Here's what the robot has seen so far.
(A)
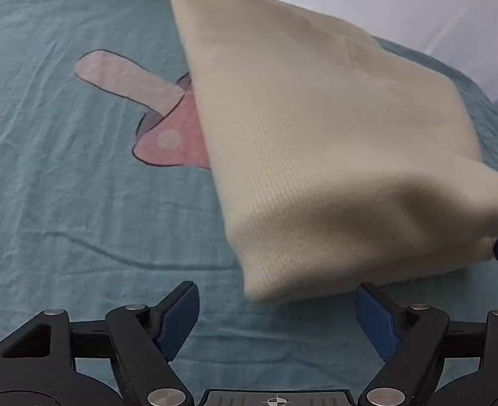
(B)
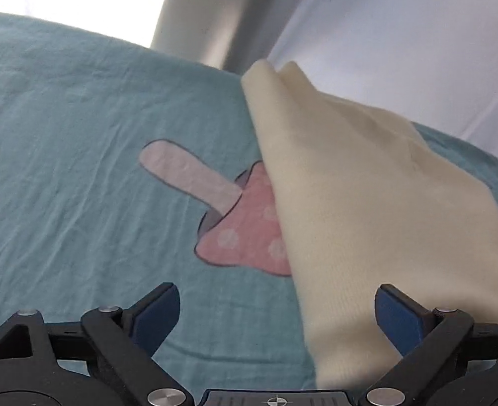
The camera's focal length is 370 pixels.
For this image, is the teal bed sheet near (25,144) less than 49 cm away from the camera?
yes
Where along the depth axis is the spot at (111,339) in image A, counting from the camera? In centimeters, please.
8.4
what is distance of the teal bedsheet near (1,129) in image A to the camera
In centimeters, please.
17.5
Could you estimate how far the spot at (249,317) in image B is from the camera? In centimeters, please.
20.7
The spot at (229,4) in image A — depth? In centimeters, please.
26.3
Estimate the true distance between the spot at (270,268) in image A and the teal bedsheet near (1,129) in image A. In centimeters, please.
16.8
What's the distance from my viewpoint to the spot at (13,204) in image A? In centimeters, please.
15.9
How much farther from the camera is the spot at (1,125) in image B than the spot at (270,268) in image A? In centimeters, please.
8.1
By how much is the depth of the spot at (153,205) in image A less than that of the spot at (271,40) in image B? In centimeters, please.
22.5
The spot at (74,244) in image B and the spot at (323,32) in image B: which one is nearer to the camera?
spot at (74,244) in image B
